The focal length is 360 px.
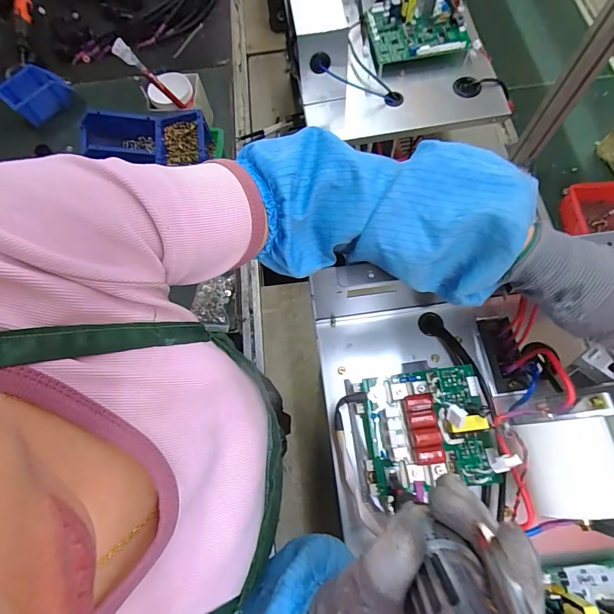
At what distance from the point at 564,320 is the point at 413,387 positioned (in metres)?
0.169

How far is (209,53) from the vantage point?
3.418ft

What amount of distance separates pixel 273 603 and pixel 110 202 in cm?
27.9

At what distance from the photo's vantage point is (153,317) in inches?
8.82

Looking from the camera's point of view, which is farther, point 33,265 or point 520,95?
point 520,95

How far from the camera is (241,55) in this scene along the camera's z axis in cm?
106.3

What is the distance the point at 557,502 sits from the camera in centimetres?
29.9

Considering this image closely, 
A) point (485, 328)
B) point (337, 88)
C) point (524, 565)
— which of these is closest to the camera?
point (524, 565)

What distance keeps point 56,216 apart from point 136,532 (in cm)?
16.8

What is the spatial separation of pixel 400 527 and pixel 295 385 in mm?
553

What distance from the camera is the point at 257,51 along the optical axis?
105.6 centimetres

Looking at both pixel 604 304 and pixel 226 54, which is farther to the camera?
pixel 226 54

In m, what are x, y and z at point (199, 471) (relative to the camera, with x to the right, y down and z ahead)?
(-0.067, 0.103, 0.227)

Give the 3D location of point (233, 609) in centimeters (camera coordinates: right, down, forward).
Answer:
(-5.1, 21.0, 25.2)

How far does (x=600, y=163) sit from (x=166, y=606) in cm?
114.1

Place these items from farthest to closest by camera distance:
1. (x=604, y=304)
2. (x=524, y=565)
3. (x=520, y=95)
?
(x=520, y=95) > (x=604, y=304) > (x=524, y=565)

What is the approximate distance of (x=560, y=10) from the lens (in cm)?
127.7

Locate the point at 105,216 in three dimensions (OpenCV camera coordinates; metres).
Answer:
(-0.106, -0.047, 0.191)

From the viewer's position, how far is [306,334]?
74.9 cm

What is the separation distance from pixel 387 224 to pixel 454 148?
0.066 m

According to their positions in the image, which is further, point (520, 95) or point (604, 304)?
point (520, 95)

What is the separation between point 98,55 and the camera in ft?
3.446

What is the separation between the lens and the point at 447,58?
0.583 meters
